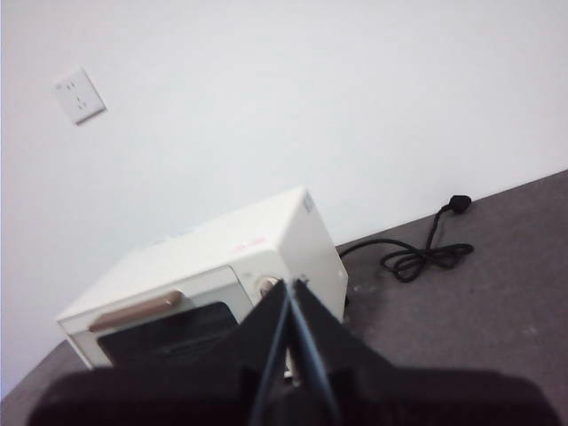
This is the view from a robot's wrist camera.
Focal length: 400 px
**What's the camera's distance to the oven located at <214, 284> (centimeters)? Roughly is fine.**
48 centimeters.

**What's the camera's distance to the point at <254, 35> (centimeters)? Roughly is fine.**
73 centimeters.

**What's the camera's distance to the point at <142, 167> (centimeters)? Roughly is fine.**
87 centimeters.

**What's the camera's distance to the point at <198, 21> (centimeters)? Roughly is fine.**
74 centimeters.

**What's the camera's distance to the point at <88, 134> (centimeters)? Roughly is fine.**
85 centimeters.

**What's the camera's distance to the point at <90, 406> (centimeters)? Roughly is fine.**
5 centimeters.

